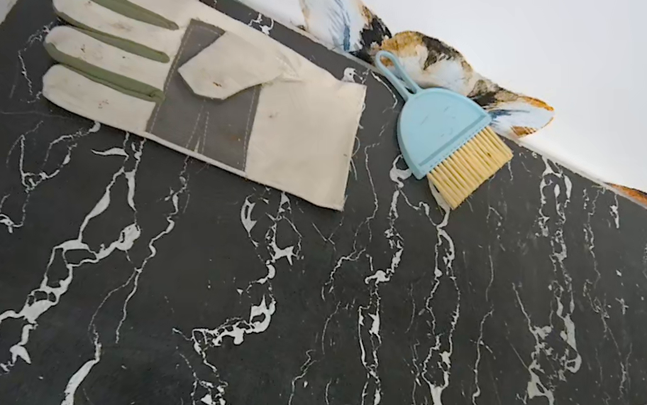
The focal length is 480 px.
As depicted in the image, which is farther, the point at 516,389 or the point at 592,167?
the point at 592,167

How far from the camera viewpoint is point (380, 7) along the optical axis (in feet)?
1.571

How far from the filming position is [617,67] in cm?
46.9

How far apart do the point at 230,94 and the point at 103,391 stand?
0.775 feet

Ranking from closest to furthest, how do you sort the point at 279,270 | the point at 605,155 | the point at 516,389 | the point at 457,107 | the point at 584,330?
the point at 279,270, the point at 516,389, the point at 584,330, the point at 457,107, the point at 605,155

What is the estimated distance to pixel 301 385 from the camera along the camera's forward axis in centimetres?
32.4

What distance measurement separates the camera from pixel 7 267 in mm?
297

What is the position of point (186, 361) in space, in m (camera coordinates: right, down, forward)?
(-0.092, 0.100, 0.306)

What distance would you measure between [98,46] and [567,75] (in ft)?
1.380

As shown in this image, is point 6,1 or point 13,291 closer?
point 13,291

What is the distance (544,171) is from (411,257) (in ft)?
0.666

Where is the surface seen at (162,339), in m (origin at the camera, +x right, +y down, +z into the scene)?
(-0.108, 0.087, 0.307)

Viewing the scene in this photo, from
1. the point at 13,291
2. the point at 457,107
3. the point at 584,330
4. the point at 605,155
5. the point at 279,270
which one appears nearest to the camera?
the point at 13,291

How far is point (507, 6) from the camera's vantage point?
1.481 ft

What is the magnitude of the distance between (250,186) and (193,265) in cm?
7.9

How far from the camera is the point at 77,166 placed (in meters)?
0.344

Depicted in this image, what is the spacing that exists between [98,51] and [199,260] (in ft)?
0.561

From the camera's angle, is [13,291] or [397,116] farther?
[397,116]

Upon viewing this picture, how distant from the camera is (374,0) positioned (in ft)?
1.555

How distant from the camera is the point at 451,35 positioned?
48.4 cm

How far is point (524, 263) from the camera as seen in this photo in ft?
1.468

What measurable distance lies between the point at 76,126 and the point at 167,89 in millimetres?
73

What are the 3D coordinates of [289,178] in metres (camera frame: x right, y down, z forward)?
(-0.028, -0.015, 0.396)
